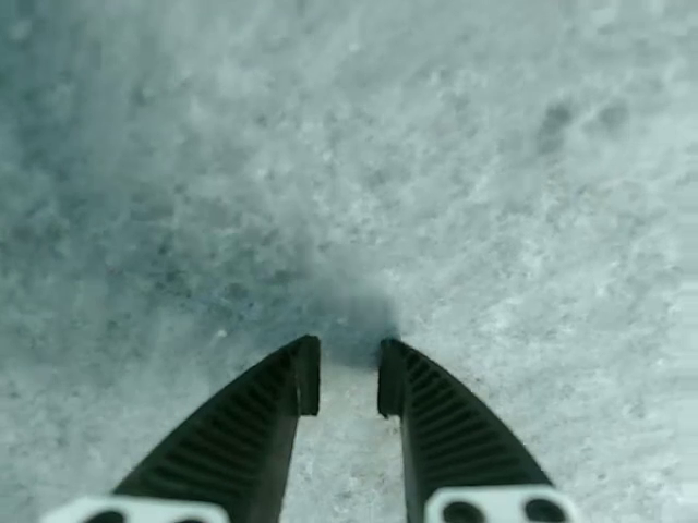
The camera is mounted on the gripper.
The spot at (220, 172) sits 10.0 centimetres from the camera.
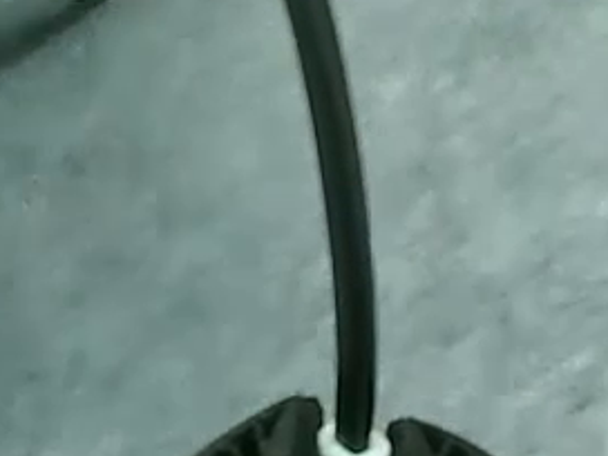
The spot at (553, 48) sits 21.5 centimetres from the camera.
